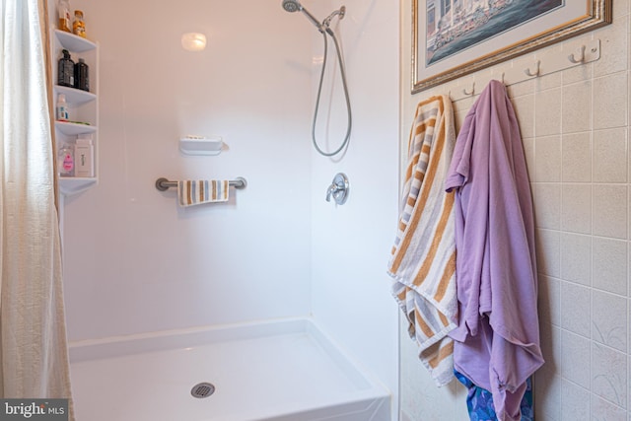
<question>Depth-wise, which is further back, the built-in corner shelf at (78,106) or the striped bath towel at (429,240)?</question>
<answer>the built-in corner shelf</answer>
<question>Depth reading at the black bottle at (66,70)?</question>
<answer>about 1.80 meters</answer>
<question>Straight-line distance, the wall-mounted hook rail at (528,71) to the black bottle at (66,70)?</question>
<answer>about 1.81 meters</answer>
